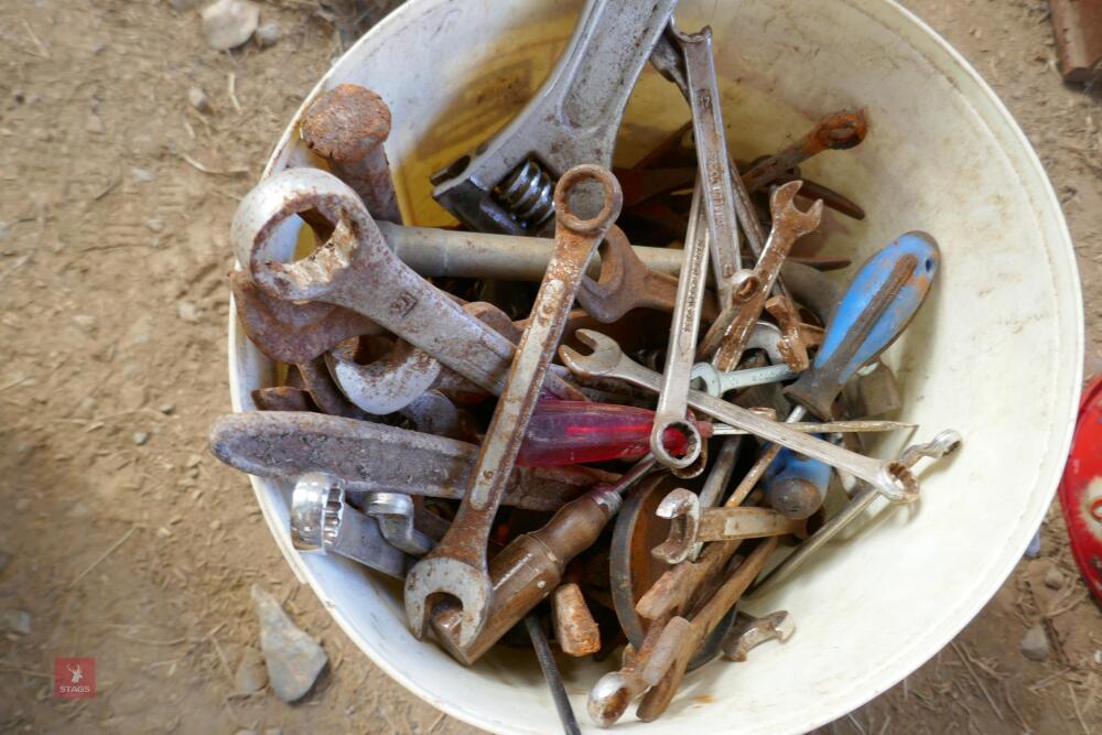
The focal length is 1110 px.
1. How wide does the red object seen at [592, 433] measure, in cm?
2.4 centimetres.
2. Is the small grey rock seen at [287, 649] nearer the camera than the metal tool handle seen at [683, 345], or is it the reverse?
The metal tool handle.
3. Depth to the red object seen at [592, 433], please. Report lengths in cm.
46.1 centimetres.
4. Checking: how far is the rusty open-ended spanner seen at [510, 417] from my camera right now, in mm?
434 millimetres.
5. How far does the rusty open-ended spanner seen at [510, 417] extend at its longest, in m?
0.197 metres.
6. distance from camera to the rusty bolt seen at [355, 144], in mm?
412 millimetres.
